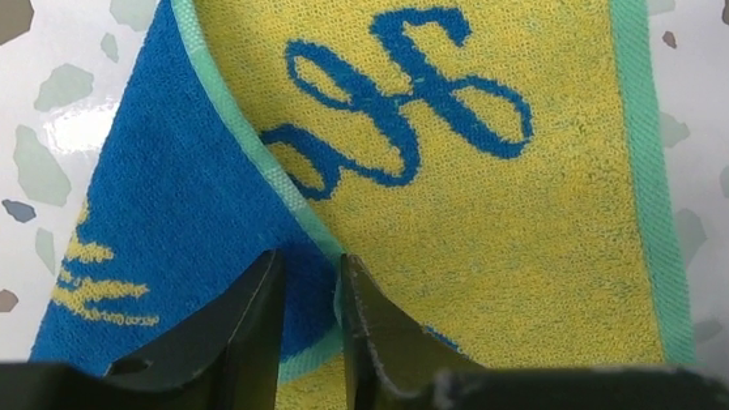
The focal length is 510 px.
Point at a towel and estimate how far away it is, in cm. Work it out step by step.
Location: (401, 80)
Opposite edges: (78, 222), (659, 140)
Apparent size = √((659 - 78)² + (222 - 140)²) = 587 px
Real size ≈ 16.9 cm
Distance from the camera = focal length × real size / apparent size = 510 × 16.9 / 587 = 14.7 cm
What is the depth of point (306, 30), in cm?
14.7
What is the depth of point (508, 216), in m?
0.150
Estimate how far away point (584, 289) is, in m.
0.152
